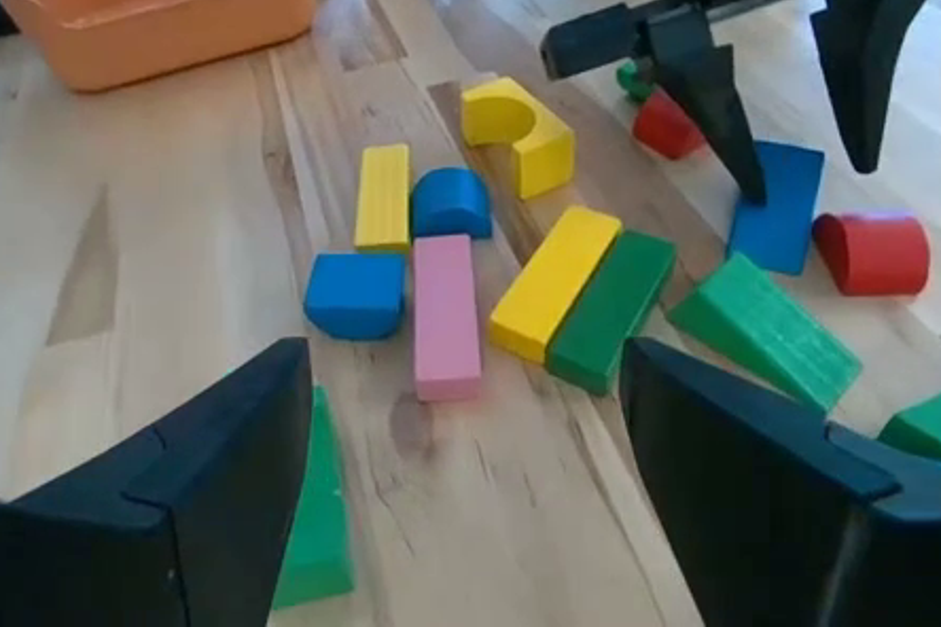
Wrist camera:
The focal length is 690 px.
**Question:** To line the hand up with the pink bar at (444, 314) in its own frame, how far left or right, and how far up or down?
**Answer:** 0.3 cm to the right, 6.5 cm down.

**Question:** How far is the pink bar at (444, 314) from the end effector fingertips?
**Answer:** Roughly 16.4 cm.

